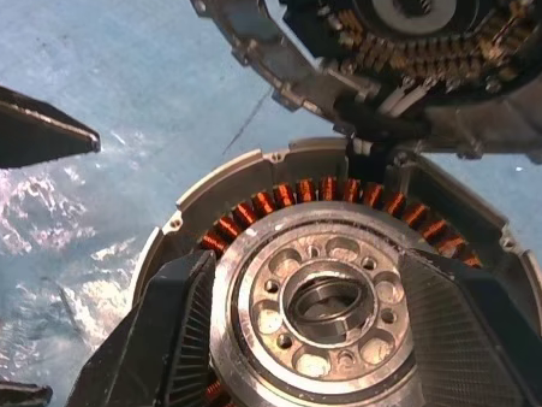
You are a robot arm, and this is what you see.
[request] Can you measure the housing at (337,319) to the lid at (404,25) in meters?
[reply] 0.069 m
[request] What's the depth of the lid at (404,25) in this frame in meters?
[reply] 0.100 m
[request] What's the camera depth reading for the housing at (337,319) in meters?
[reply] 0.118 m
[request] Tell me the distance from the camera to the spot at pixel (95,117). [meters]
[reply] 0.202 m
